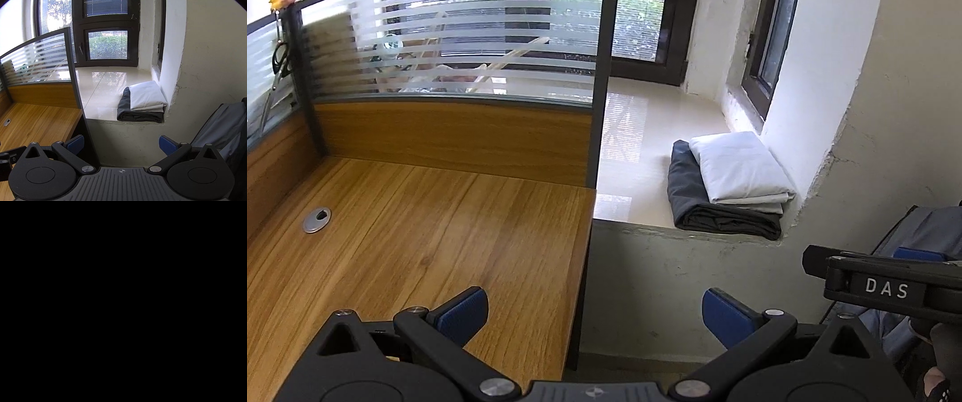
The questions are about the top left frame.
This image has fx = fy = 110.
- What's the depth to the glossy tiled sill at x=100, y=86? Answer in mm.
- ~891 mm
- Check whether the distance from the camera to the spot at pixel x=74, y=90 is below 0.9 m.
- Yes
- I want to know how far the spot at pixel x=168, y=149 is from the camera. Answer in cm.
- ~9.7 cm
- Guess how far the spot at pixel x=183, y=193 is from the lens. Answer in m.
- ~0.034 m
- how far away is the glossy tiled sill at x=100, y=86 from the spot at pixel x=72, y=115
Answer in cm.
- ~45.2 cm
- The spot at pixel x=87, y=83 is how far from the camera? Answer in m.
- ~0.946 m
